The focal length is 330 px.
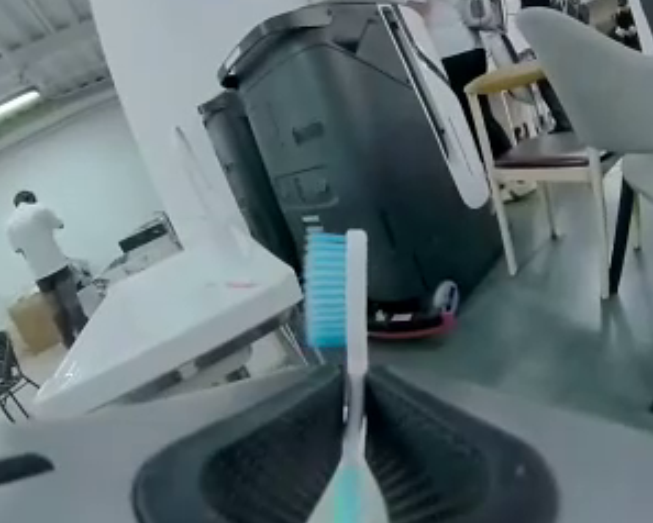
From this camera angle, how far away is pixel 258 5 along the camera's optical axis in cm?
176.2

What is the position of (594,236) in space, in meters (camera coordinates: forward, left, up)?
(1.040, -1.019, 0.064)

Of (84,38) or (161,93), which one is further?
(84,38)

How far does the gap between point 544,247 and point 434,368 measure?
2.234 ft

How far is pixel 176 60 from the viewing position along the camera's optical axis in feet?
3.593

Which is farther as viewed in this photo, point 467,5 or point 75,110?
point 75,110

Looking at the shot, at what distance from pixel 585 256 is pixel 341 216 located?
2.859ft

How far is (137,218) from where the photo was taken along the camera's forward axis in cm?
400.8

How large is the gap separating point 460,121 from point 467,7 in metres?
0.972

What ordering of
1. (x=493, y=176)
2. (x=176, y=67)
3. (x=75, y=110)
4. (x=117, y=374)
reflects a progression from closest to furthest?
(x=117, y=374) < (x=493, y=176) < (x=176, y=67) < (x=75, y=110)

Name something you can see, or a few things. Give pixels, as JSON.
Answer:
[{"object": "toothbrush", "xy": [339, 315]}]

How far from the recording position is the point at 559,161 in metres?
0.744

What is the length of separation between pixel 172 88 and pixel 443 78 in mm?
1017

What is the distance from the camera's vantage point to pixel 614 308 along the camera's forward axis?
0.735 meters

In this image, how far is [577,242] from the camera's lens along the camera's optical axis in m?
1.058

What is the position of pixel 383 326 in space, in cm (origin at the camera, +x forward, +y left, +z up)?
(103.1, -17.6, -20.5)

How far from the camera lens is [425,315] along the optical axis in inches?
37.89

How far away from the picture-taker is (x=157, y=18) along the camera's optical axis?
40.18 inches
